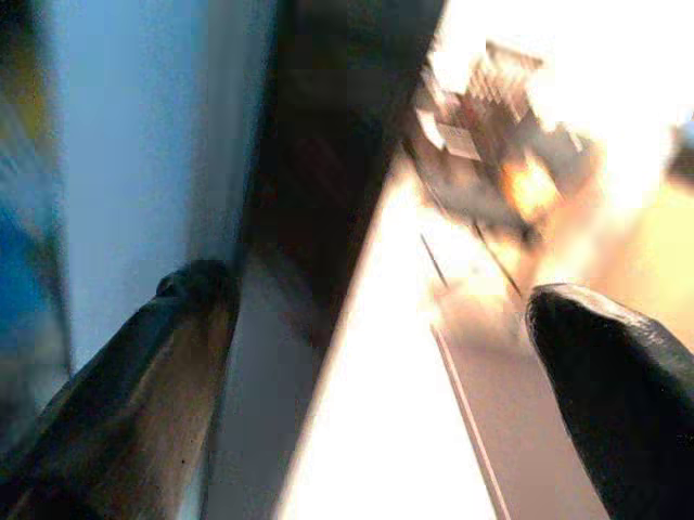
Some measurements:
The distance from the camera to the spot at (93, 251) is 10.5 centimeters.
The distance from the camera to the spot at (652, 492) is 6.4 centimeters.
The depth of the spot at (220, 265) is 9.3 centimeters.
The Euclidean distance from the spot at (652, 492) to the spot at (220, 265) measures 8.4 centimeters.
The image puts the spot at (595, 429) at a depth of 7.5 centimeters.
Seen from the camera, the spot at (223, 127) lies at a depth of 8.0 centimeters.
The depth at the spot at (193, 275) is 8.6 centimeters.
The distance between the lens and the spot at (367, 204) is 8.5 centimeters.
